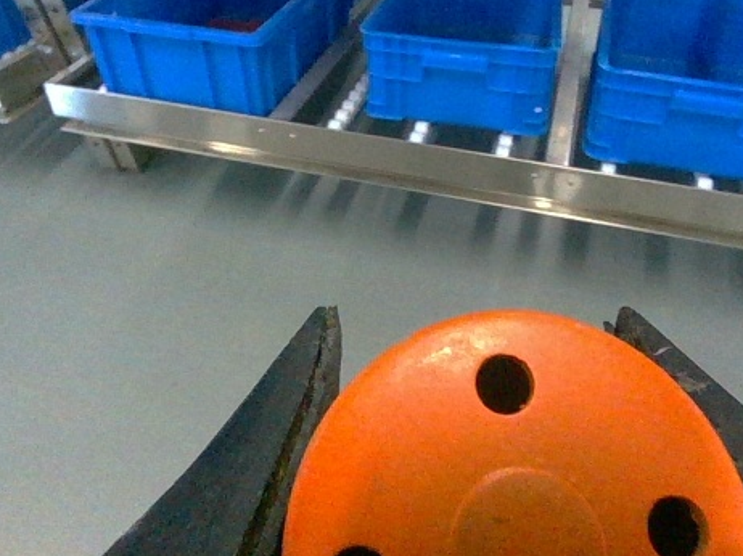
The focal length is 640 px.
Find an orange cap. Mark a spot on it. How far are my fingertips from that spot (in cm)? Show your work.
Where the fingertips would meet: pixel (467, 333), depth ~ 10.1 cm
Orange cap: pixel (507, 434), depth ~ 6.4 cm
Forward = object depth - fingertip depth = 6.4 - 10.1 = -3.7 cm
Right of the fingertips ~ 0.1 cm
Down from the fingertips ~ 0.2 cm
Total distance = sqrt(forward**2 + right**2 + down**2) = sqrt((-3.7)**2 + 0.1**2 + 0.2**2) = 3.7 cm
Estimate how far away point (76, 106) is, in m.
1.220
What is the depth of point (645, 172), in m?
1.090
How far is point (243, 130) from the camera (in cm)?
113.9
